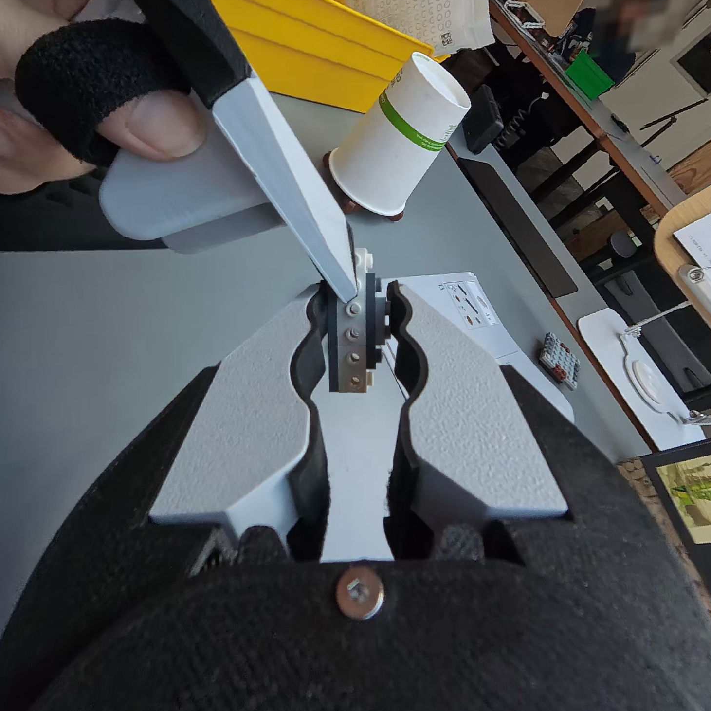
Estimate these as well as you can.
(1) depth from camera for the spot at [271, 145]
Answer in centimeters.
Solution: 10cm
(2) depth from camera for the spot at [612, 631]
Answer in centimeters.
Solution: 5cm
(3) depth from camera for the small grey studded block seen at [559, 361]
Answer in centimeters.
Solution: 41cm
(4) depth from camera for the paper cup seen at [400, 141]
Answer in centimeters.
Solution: 30cm
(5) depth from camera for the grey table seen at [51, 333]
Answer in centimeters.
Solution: 20cm
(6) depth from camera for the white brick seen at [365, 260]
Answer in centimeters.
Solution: 13cm
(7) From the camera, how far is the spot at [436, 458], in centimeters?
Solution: 7cm
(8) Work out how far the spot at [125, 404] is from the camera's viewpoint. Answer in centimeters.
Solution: 20cm
